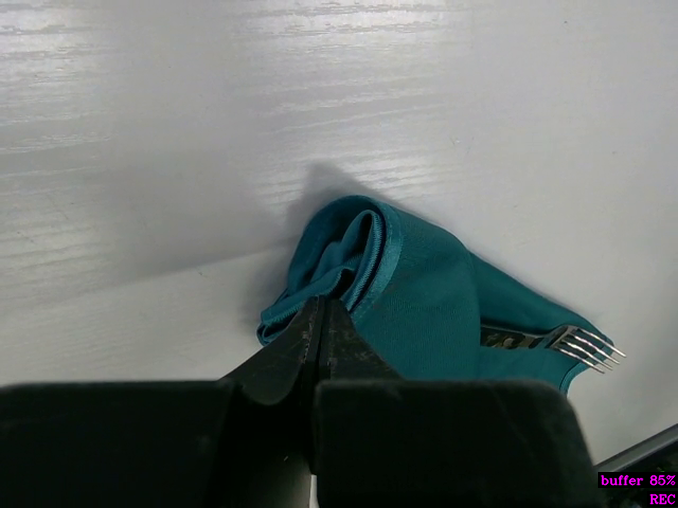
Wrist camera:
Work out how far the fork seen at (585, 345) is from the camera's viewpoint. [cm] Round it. 29 cm.
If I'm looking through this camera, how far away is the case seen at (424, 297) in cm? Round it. 20 cm.
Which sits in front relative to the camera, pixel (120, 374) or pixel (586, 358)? Pixel (120, 374).
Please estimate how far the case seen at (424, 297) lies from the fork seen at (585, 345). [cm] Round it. 17 cm.
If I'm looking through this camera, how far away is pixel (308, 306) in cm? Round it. 13 cm.
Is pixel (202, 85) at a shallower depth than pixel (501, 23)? Yes.
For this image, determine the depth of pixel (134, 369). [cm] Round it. 17 cm.
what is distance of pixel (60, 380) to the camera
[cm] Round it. 16 cm.
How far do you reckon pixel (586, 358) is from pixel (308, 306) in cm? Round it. 26 cm.
